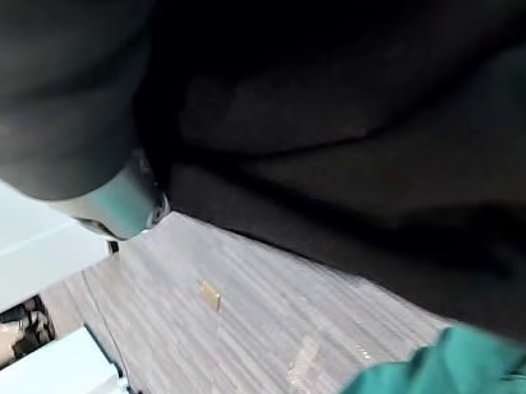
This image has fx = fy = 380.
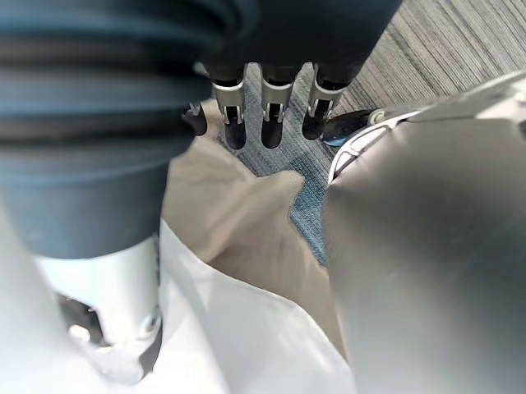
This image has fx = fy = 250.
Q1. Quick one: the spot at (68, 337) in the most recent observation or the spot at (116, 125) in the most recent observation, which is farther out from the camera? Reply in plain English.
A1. That's the spot at (68, 337) in the most recent observation.

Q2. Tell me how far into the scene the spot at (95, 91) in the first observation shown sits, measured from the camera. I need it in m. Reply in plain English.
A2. Looks like 0.06 m.

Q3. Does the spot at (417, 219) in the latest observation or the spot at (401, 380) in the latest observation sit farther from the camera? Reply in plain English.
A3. That's the spot at (417, 219) in the latest observation.

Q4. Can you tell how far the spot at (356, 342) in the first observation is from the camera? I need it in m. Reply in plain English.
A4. About 1.05 m.

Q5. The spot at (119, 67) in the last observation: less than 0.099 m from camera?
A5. yes

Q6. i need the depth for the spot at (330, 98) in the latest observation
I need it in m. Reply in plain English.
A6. Depth: 0.12 m.

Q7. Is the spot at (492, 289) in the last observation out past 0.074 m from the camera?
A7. yes

